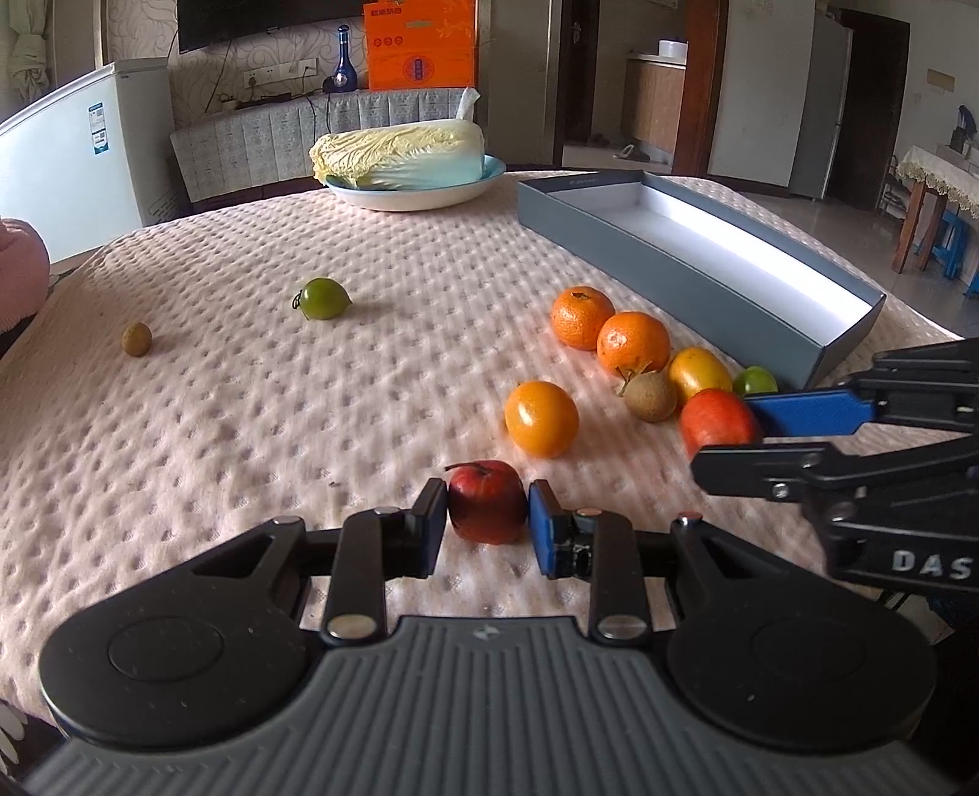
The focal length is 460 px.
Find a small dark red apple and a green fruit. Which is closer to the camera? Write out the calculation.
Small dark red apple: at (487, 501), depth ≈ 14.9 cm
Green fruit: at (322, 298), depth ≈ 27.2 cm
Comparison: 14.9 < 27.2
Answer: small dark red apple
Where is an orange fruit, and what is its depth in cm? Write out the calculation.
Position in the image: (541, 419)
Endpoints: (541, 380), (541, 458)
Size in pixels = 458 - 380 = 78 px
True size ≈ 3.3 cm
Depth = focal length · true size / size in pixels = 460 · 3.3 / 78 = 19.5 cm
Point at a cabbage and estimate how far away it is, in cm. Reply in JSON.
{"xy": [398, 153], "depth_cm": 42.9}
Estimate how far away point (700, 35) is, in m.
1.840
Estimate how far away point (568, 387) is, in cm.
23.7
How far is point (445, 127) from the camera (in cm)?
43.1
